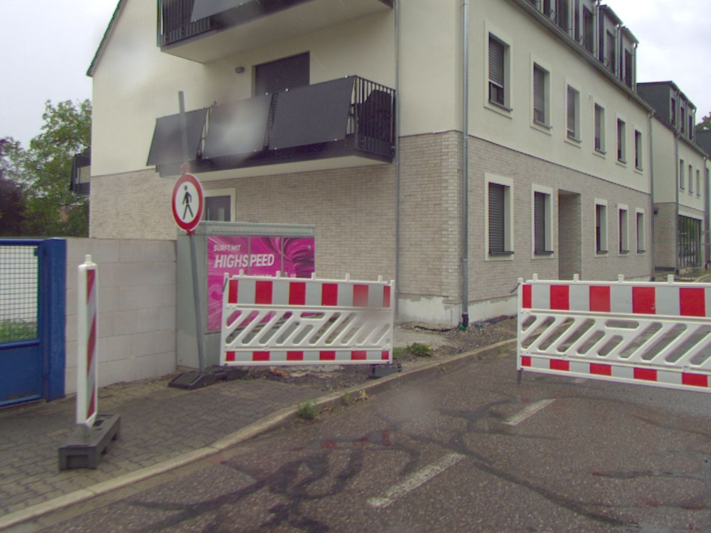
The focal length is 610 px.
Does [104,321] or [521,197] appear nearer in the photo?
[104,321]

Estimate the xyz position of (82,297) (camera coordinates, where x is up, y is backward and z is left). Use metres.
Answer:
(-0.30, -5.94, 2.75)

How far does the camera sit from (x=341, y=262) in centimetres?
1238

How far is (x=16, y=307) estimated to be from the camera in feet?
18.0

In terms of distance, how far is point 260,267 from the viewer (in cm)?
723

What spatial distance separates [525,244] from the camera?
13.5 m

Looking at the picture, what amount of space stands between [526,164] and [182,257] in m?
8.95

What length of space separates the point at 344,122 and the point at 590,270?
9.08m

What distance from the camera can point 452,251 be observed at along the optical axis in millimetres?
10958

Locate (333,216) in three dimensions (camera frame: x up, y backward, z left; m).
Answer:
(1.00, -12.47, 0.46)

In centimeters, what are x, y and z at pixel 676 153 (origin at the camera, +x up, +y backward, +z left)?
(491, -2859, -1428)

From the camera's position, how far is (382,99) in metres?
11.2

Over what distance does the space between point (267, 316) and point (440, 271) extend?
4619mm

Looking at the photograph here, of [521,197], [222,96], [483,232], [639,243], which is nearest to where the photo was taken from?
[483,232]

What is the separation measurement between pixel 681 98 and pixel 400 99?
24.9 meters

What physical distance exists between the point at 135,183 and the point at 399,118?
8578 millimetres

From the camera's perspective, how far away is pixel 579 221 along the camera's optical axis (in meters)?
17.1

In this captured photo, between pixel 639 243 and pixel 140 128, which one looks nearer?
pixel 140 128

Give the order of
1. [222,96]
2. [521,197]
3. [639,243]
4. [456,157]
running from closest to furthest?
[456,157] → [521,197] → [222,96] → [639,243]

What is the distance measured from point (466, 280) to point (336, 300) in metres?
4.50

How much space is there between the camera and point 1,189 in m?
37.0

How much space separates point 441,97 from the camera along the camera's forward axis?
11.0 m

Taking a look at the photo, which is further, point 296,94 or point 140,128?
point 140,128
